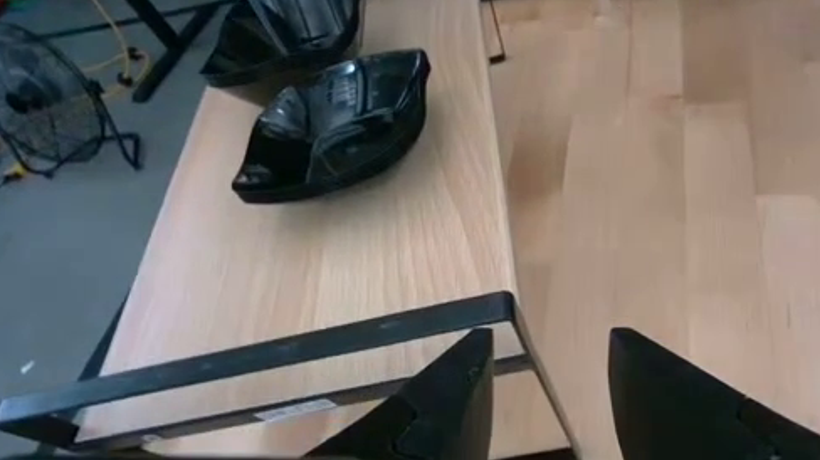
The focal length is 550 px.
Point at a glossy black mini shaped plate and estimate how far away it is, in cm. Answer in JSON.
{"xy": [340, 126], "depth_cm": 26.4}
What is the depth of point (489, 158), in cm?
26.0
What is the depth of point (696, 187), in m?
0.401
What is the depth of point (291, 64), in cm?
28.8
